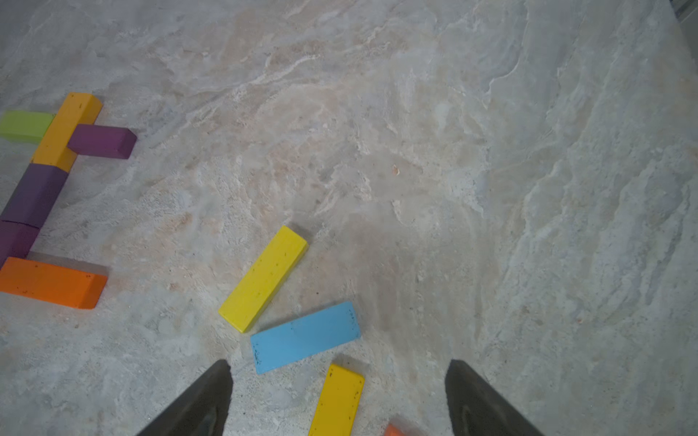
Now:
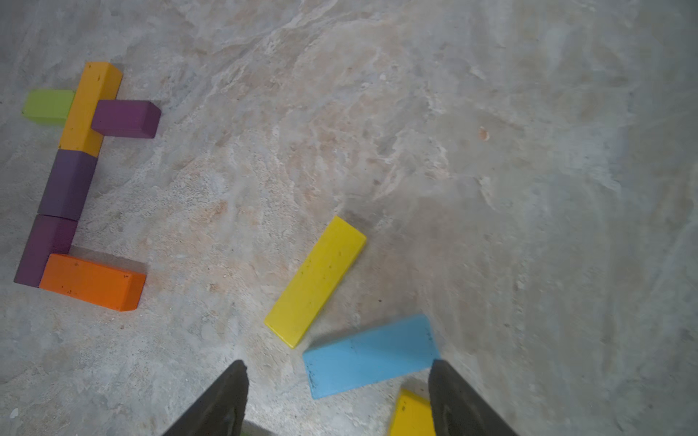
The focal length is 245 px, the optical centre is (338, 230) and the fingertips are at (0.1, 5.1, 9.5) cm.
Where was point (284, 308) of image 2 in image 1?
[236, 300]
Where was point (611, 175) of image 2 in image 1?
[477, 202]
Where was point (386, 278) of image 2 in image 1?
[322, 275]
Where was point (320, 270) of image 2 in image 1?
[269, 267]
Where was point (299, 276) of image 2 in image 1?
[251, 273]
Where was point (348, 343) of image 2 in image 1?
[288, 325]
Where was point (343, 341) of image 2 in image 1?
[285, 323]
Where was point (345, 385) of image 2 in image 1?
[285, 362]
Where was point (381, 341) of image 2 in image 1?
[316, 324]
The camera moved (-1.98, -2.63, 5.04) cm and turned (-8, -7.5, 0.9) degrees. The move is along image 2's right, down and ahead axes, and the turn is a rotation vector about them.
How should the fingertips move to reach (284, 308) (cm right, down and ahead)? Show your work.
In image 1: (236, 300)
Lens distortion: small
Without the rotation = (236, 300) rotated by (8, 7.5, -0.9) degrees = (275, 263)
Disparity in y = 263 - 308 = -45 px
Pixels from centre = 263 - 230 = 33 px
Depth = (focal length * move down - pixels from centre * move ahead) / disparity = (245 * (-2.63) - 33 * 5.04) / (-45) = (-644.35 - 166.32) / (-45) = -810.67 / (-45) = 18.0 cm
Right of the camera ≈ -4.0 cm
Down from the camera ≈ 5.3 cm
Offset = (right, down, depth) - fingertips = (-4.0, 5.3, 18.0) - (0.1, 5.1, 9.5) = (-4.1, 0.2, 8.5) cm
Between the fingers? no
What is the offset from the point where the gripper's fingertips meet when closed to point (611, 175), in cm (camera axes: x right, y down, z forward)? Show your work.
In image 1: (477, 202)
Lens distortion: small
Without the rotation = (477, 202) rotated by (8, 7.5, -0.9) degrees = (527, 159)
Disparity in x = 527 - 611 = -84 px
Pixels from centre = 527 - 338 = 189 px
Depth = (focal length * move right - pixels from centre * move ahead) / disparity = (245 * (-1.98) - 189 * 5.04) / (-84) = (-485.1 - 952.56) / (-84) = -1437.66 / (-84) = 17.1 cm
Right of the camera ≈ 19.1 cm
Down from the camera ≈ -3.6 cm
Offset = (right, down, depth) - fingertips = (19.1, -3.6, 17.1) - (0.1, 5.1, 9.5) = (19.0, -8.7, 7.6) cm
Between the fingers? no
